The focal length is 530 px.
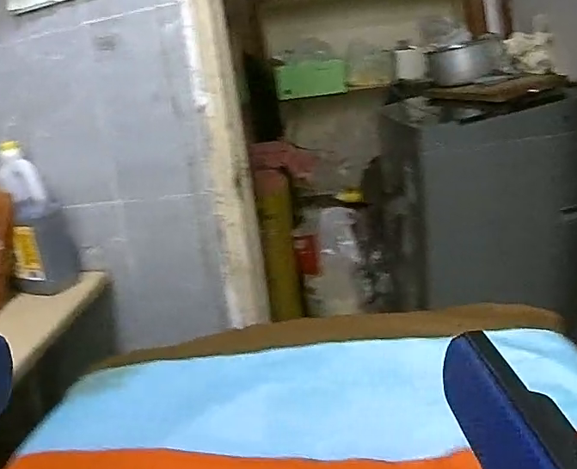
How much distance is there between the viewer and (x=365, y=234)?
6.040ft

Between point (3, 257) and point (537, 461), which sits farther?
point (3, 257)

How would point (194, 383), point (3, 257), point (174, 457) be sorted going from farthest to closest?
point (3, 257), point (194, 383), point (174, 457)

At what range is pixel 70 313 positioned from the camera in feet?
2.407

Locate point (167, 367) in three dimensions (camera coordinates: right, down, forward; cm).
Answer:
(-12.8, 14.5, 55.0)

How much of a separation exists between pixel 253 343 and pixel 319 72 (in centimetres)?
147.0

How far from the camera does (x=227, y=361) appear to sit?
54.7cm

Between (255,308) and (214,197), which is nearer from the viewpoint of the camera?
(214,197)

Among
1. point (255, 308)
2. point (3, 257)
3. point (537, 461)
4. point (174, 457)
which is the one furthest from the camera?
point (255, 308)

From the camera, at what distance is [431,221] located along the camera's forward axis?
117.9 cm

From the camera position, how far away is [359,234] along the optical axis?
1834 mm

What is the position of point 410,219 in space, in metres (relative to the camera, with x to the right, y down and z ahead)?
(0.313, -0.034, 1.332)

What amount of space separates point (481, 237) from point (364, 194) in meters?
0.691

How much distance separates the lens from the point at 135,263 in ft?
2.862

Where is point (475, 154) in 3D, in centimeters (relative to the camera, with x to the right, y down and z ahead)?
(42.1, -17.0, 112.6)

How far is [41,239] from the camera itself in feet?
2.514

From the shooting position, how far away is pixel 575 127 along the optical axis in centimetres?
111.7

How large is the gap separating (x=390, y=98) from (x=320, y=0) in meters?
0.492

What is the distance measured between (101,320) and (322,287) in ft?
3.241

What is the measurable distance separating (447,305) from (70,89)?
975 mm

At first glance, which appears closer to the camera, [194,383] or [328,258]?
[194,383]

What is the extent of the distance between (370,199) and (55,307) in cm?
126.6

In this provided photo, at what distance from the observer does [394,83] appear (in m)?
1.914
